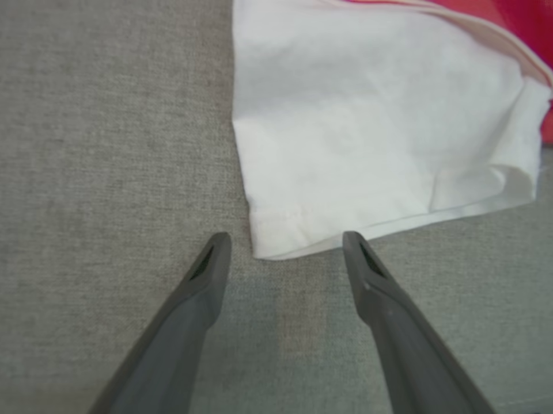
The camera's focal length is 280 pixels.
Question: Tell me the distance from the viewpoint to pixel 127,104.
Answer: 0.109 m

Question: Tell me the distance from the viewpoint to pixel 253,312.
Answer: 0.104 m

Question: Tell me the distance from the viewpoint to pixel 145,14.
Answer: 0.117 m

